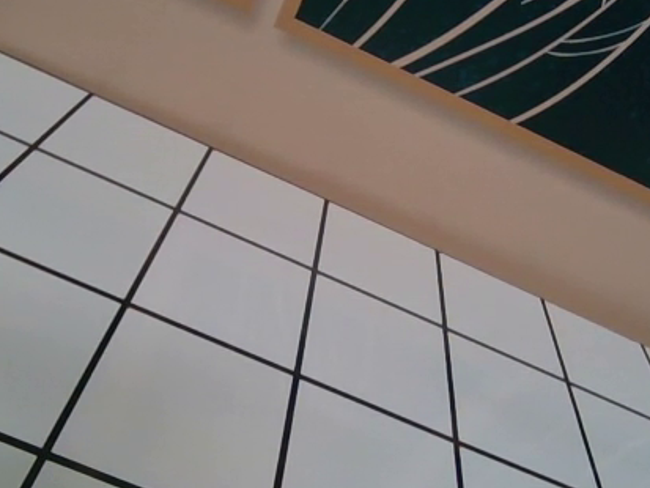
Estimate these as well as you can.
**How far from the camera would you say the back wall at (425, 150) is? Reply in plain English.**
I'd estimate 490 millimetres.

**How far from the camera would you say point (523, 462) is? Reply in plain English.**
I'd estimate 366 millimetres.

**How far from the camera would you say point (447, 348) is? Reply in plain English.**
I'd estimate 420 millimetres.

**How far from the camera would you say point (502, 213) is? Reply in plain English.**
I'd estimate 517 millimetres.

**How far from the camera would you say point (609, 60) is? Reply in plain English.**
I'd estimate 449 millimetres.

